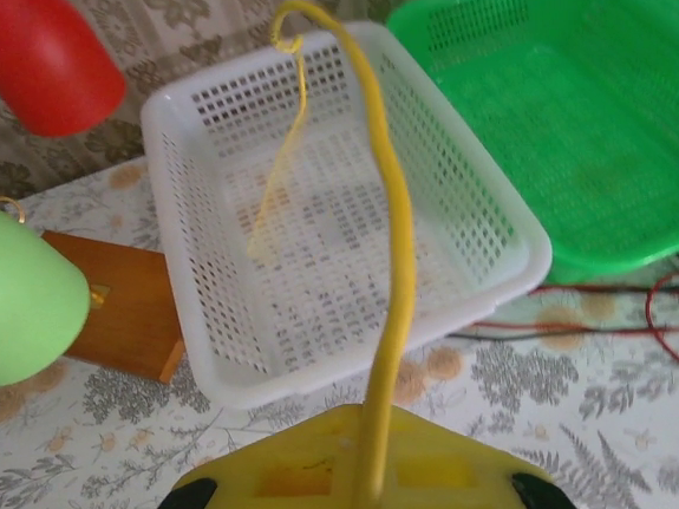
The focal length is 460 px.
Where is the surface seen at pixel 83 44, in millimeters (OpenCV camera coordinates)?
(-179, -147, 325)

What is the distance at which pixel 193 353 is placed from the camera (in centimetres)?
31.8

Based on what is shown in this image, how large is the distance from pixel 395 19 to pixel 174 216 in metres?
0.313

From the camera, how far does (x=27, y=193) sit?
587 millimetres

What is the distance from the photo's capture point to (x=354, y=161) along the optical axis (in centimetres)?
51.8

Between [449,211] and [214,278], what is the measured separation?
21.7 cm

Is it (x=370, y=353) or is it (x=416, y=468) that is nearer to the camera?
(x=416, y=468)

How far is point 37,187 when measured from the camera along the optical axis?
583 mm

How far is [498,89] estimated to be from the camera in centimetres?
54.6

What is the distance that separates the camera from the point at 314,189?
504 mm

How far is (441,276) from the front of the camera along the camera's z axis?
42.7 centimetres

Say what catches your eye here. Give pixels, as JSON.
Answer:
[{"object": "long yellow cable", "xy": [396, 268]}]

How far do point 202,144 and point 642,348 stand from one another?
0.473 m

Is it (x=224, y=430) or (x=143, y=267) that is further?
(x=143, y=267)

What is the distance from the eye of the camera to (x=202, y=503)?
0.195 feet

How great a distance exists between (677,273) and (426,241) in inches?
8.87

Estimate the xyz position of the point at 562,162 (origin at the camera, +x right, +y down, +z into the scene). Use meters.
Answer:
(0.237, -0.098, 0.479)

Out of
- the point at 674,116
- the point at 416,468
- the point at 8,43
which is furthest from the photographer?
the point at 674,116
